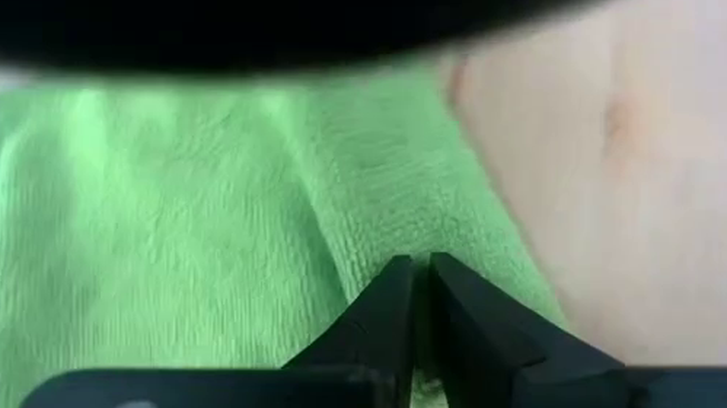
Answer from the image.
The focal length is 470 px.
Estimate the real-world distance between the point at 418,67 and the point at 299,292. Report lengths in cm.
7.5 cm.

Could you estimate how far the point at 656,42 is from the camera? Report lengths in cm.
12.5 cm.

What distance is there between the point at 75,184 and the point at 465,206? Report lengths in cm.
12.1 cm.

